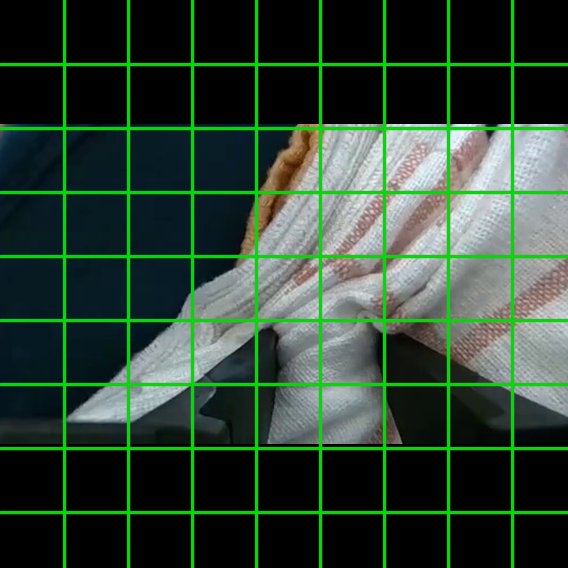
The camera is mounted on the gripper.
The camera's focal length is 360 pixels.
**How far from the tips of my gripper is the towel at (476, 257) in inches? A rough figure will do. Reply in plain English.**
The gap is 2 inches.

